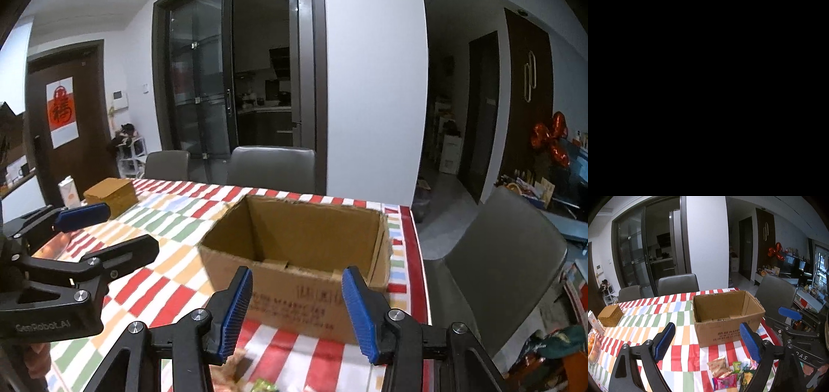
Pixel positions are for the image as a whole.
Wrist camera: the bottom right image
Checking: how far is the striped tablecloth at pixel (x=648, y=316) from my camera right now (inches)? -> 18.9
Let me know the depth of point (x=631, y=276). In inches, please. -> 52.4
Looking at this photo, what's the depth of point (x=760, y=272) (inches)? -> 81.3
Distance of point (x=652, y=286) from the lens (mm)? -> 1484
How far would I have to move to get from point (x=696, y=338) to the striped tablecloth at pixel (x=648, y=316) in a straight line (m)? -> 0.342
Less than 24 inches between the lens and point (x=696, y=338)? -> yes
